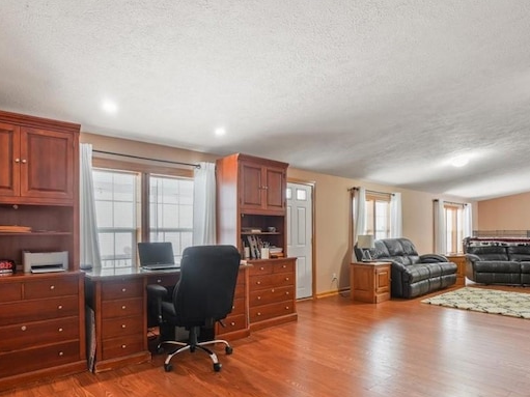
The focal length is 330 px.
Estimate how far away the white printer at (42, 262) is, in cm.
281.2
